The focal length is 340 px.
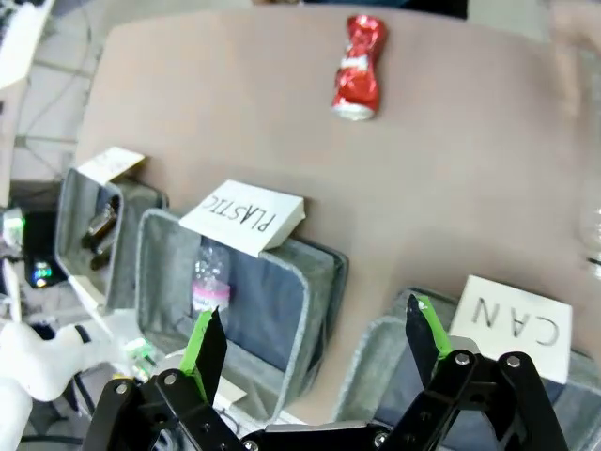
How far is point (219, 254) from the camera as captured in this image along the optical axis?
449 mm

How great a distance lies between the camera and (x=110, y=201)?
1.781 feet

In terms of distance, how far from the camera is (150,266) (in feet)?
1.474

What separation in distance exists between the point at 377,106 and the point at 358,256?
0.169 meters

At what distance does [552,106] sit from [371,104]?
0.634ft

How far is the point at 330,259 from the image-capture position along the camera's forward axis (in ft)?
1.215

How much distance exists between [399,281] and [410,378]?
0.361 feet

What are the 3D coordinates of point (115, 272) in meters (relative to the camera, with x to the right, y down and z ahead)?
(-0.258, 0.055, 0.451)

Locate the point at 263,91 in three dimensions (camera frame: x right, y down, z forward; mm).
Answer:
(-43, -204, 461)

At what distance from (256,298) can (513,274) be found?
0.318 metres

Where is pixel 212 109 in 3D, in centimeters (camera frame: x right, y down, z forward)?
(-13.1, -20.1, 51.9)

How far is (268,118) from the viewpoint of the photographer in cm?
45.6

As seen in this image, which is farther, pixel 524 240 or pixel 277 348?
pixel 277 348

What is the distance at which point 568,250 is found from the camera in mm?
241

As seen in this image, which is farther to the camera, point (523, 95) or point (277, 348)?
point (277, 348)

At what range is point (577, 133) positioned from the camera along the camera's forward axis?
22.5cm

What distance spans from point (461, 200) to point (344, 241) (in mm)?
140

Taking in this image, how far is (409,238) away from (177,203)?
0.384 meters

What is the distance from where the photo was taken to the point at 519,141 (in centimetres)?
26.6

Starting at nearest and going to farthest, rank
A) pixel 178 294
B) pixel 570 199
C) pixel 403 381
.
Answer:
pixel 570 199 < pixel 403 381 < pixel 178 294

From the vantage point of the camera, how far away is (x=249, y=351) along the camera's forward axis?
47.7 cm

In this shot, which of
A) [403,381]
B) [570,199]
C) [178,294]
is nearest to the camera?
[570,199]

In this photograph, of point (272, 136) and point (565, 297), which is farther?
point (272, 136)
